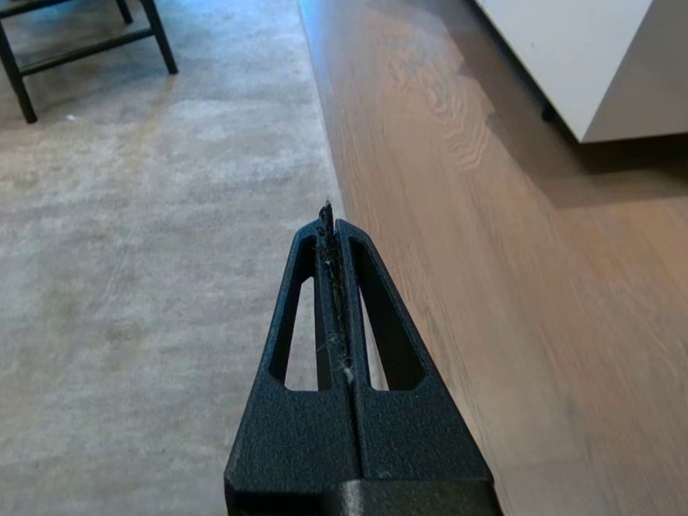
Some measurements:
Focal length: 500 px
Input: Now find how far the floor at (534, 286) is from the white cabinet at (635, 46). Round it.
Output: 0.43 metres
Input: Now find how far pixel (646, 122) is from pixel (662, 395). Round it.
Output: 0.52 metres
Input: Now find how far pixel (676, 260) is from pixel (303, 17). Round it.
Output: 1.21 metres
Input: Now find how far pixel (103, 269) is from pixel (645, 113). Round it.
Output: 1.09 metres
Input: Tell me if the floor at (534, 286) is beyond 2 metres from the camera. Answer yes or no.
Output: no
